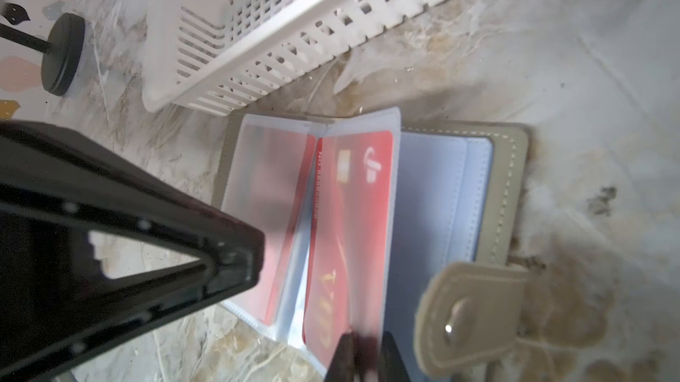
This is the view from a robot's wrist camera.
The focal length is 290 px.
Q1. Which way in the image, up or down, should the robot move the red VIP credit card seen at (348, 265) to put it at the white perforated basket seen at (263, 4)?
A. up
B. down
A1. A.

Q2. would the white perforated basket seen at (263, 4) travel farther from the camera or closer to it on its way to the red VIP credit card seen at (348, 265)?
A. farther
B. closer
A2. B.

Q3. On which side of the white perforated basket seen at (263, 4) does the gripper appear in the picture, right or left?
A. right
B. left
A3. A.

